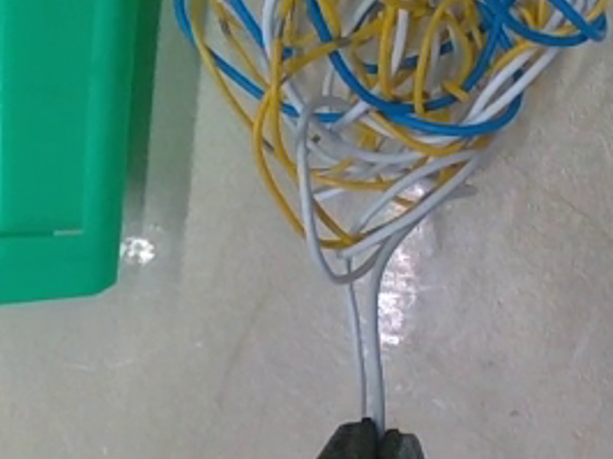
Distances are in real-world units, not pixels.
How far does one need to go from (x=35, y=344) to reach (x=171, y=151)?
72 mm

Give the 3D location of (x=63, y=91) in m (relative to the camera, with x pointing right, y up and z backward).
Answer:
(-0.048, 0.027, -0.190)

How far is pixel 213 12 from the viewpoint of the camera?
8.33 inches

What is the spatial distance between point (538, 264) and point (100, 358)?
0.398 feet

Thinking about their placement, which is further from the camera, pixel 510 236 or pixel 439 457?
pixel 439 457

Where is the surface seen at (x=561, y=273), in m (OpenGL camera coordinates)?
(0.058, -0.010, -0.201)

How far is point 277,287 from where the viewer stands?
0.743ft

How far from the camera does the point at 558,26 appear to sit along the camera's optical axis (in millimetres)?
174

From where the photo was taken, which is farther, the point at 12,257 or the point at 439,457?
the point at 439,457

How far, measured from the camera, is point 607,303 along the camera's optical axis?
199 millimetres

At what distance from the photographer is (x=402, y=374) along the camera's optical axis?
8.69 inches

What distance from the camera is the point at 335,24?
0.599 ft

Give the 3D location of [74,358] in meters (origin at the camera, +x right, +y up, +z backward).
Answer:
(-0.062, -0.036, -0.253)

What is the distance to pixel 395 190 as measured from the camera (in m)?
0.191

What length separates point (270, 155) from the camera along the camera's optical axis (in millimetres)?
216

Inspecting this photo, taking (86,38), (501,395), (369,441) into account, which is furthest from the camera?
(501,395)

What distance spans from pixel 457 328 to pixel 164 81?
0.091 meters

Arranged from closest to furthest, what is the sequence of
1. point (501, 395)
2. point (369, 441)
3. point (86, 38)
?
point (369, 441) < point (86, 38) < point (501, 395)

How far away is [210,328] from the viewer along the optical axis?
23.6cm

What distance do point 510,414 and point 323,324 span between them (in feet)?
0.168

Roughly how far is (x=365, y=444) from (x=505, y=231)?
8.7 cm

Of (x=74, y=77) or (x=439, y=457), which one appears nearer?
(x=74, y=77)

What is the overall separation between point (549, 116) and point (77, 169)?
0.101 metres
